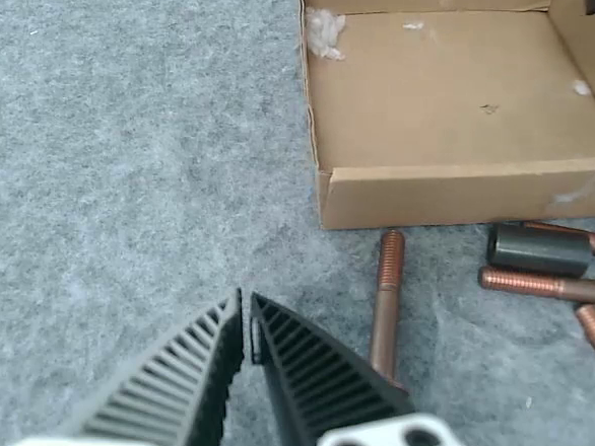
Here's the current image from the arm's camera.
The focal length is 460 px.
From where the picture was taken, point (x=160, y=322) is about 0.181 m away.
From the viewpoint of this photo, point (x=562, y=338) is 0.182 m away.
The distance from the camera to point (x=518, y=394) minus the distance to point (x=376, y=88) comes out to -0.074 m.
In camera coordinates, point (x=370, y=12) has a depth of 0.273 m.
